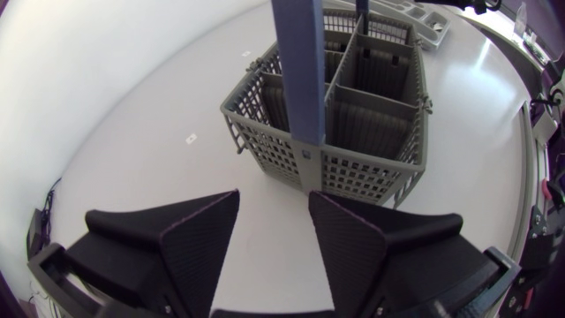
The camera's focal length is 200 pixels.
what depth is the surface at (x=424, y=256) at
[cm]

4 centimetres

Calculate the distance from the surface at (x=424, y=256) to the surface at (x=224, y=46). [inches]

21 inches

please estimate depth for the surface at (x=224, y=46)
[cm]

47 centimetres

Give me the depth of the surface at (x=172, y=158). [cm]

29 centimetres

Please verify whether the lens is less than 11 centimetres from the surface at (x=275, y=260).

no

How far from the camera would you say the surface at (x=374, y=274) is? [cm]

4 centimetres

